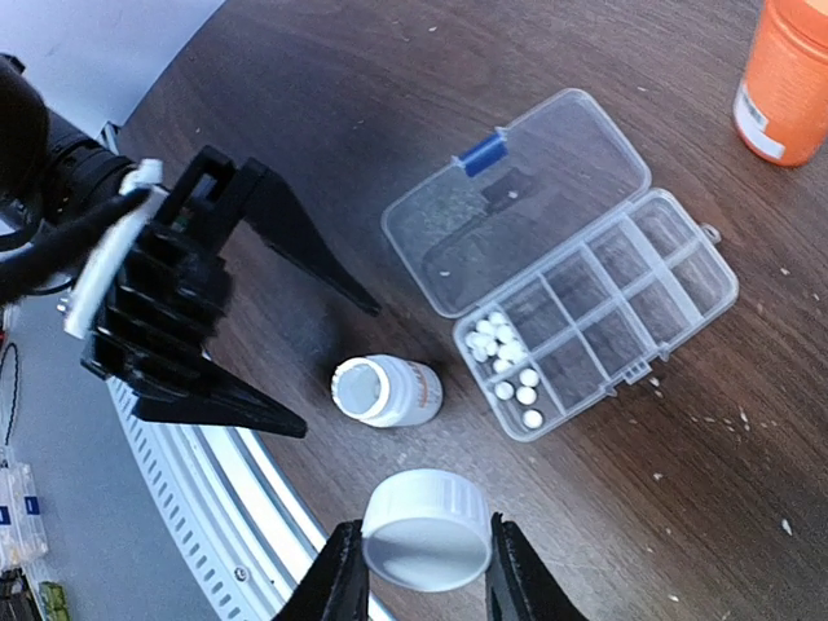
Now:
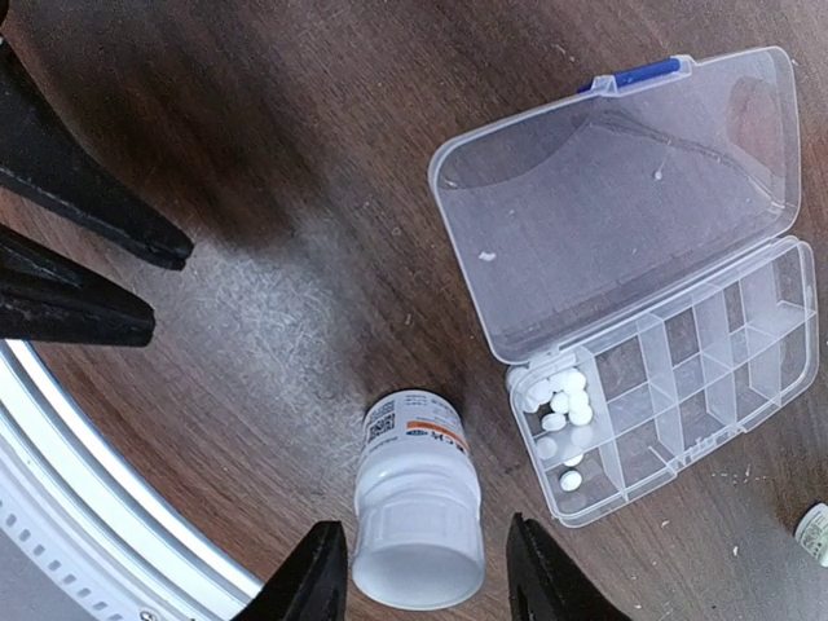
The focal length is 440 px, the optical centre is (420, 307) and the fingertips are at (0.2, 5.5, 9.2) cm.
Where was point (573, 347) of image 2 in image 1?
[495, 300]
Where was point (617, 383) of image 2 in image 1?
[543, 332]
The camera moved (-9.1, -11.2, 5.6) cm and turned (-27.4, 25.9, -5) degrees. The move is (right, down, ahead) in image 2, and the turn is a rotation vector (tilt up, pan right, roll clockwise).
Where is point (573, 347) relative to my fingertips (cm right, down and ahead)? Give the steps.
In image 1: (495, 300)
Lens distortion: small
With the camera's turn undone = (495, 300) rotated by (27.4, -25.9, 5) degrees = (295, 61)
Shift in y = 61 - 347 = -286 px
Pixels from centre = 61 - 307 = -246 px
Depth = (focal length · move down - pixels from centre · move ahead) / shift = (440 · (-11.2) - (-246) · 5.6) / (-286) = (-4928 - (-1377.6)) / (-286) = -3550.4 / (-286) = 12.4 cm
Right of the camera ≈ 4.5 cm
Down from the camera ≈ 1.2 cm
From the fingertips = (right, down, depth) - fingertips = (4.5, 1.2, 12.4) - (0.2, 5.5, 9.2) = (4.3, -4.3, 3.2) cm
Between the fingers? no
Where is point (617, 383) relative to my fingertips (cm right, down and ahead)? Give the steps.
In image 1: (543, 332)
Lens distortion: large, but it mostly cancels out here
With the camera's turn undone = (543, 332) rotated by (27.4, -25.9, 5) degrees = (345, 111)
Shift in x = 345 - 617 = -272 px
Pixels from centre = 345 - 420 = -75 px
Depth = (focal length · move right - pixels from centre · move ahead) / shift = (440 · (-9.1) - (-75) · 5.6) / (-272) = (-4004 - (-420)) / (-272) = -3584 / (-272) = 13.2 cm
Right of the camera ≈ 6.4 cm
Down from the camera ≈ 2.5 cm
From the fingertips = (right, down, depth) - fingertips = (6.4, 2.5, 13.2) - (0.2, 5.5, 9.2) = (6.2, -3.0, 4.0) cm
Between the fingers? no
